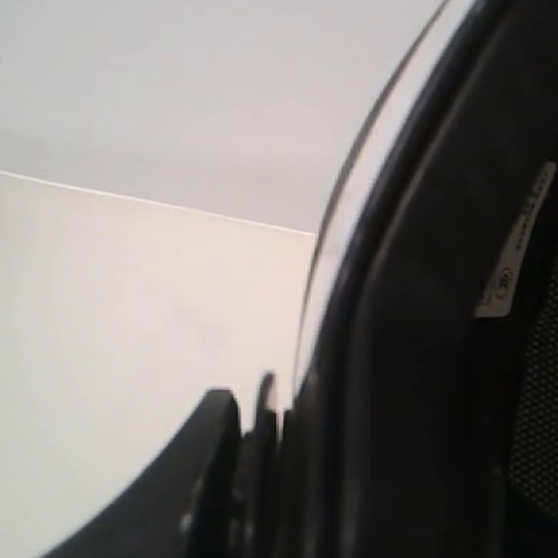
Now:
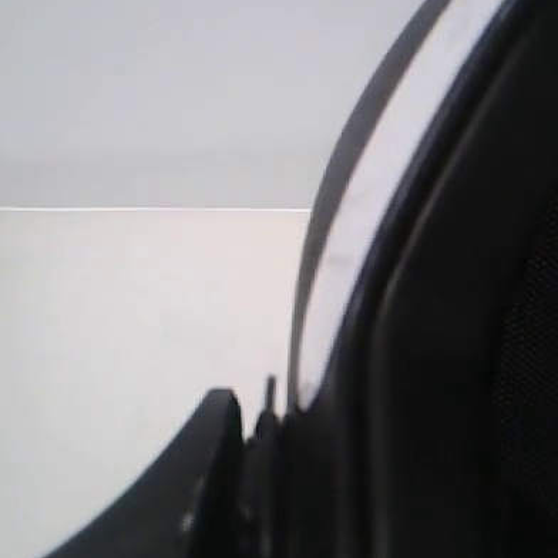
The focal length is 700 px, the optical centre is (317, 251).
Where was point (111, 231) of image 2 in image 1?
[125, 219]
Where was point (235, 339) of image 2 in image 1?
[232, 358]
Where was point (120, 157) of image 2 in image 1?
[142, 152]
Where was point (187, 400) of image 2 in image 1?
[173, 412]
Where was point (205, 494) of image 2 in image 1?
on the gripper
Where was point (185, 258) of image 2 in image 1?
[195, 262]
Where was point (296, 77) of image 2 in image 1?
[333, 113]
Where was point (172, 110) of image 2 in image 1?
[200, 119]
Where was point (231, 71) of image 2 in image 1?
[265, 95]
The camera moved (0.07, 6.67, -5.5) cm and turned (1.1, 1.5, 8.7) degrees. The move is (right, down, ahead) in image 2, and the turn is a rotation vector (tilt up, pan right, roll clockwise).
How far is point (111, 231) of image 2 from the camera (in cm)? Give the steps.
Match in image 1: (125, 219)
Lens distortion: small
With the camera's turn undone = (125, 219) rotated by (-1.1, -1.5, -8.7) degrees = (104, 263)
Parallax in y = 263 - 231 = 32 px
Pixels from centre = 263 - 251 = 12 px
Depth = (focal length × move down - pixels from centre × move ahead) / parallax = (700 × 6.67 - 12 × (-5.5)) / 32 = (4669 - (-66)) / 32 = 4735 / 32 = 148.0 cm
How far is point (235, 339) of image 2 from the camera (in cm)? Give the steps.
Match in image 1: (232, 358)
Lens distortion: small
With the camera's turn undone = (232, 358) rotated by (-1.1, -1.5, -8.7) degrees = (231, 385)
Parallax in y = 385 - 339 = 46 px
Pixels from centre = 385 - 251 = 134 px
Depth = (focal length × move down - pixels from centre × move ahead) / parallax = (700 × 6.67 - 134 × (-5.5)) / 46 = (4669 - (-737)) / 46 = 5406 / 46 = 117.5 cm
